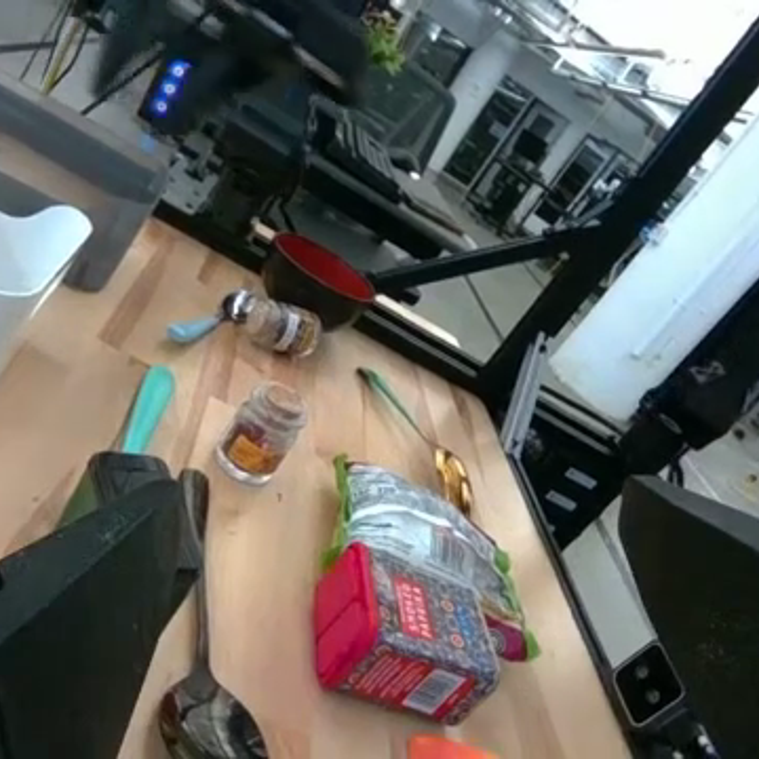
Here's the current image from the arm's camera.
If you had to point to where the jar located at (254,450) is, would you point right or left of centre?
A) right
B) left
B
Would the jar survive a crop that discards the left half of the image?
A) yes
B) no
B
